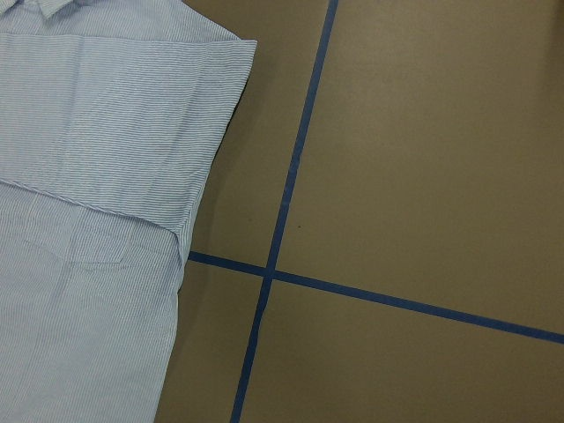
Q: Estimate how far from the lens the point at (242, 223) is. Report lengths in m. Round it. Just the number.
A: 0.45
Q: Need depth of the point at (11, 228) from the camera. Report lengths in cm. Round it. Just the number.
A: 44
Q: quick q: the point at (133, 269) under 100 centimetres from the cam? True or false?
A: True
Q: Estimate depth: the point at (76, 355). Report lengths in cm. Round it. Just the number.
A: 43
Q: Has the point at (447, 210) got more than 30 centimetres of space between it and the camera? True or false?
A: True
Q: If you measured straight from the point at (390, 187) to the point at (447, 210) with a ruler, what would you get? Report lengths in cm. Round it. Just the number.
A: 7
